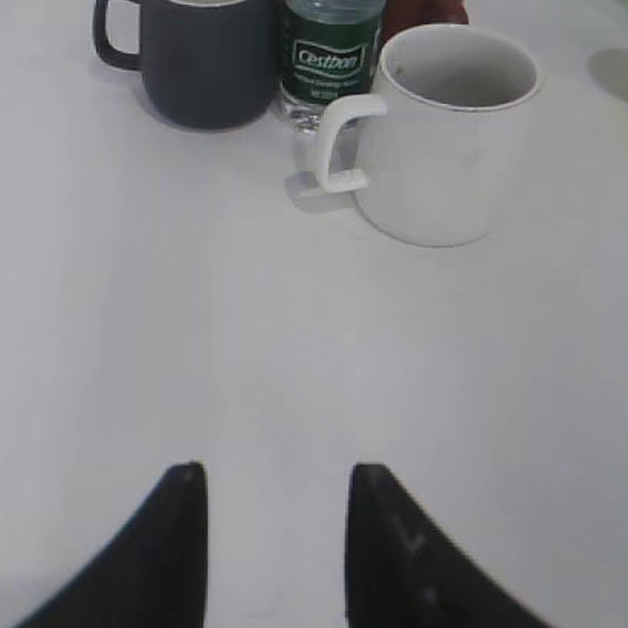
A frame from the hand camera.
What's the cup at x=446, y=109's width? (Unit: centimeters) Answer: About 10.3 cm
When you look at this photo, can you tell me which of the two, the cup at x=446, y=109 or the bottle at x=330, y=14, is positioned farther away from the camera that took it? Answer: The bottle
